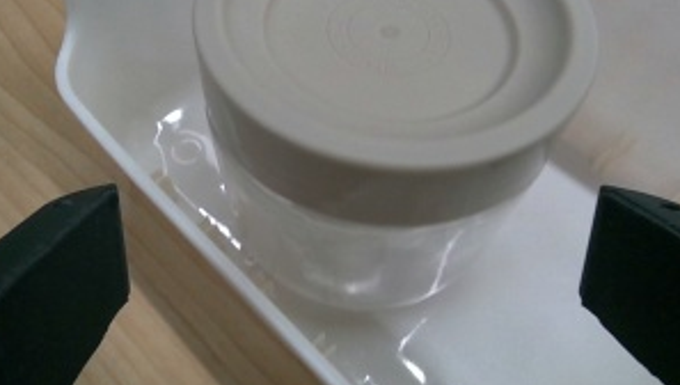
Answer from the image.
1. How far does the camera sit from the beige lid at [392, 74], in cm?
Around 9.8 centimeters.
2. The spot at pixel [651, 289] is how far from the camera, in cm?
Around 8.0 centimeters.
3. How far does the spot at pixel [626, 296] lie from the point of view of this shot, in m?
Around 0.085 meters.
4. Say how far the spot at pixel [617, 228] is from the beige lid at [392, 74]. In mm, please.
Around 47 millimeters.
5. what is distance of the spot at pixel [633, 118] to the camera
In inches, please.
Around 6.7 inches.
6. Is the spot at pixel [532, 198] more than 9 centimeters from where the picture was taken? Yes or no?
Yes.
